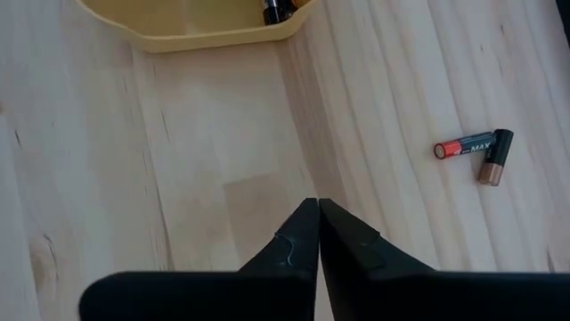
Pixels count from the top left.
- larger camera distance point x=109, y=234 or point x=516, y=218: point x=516, y=218
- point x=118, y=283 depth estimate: 3.5 cm
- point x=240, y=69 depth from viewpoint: 23.0 cm
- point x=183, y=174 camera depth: 21.8 cm
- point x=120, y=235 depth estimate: 20.8 cm
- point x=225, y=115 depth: 22.5 cm
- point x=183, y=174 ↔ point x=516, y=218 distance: 28.2 cm
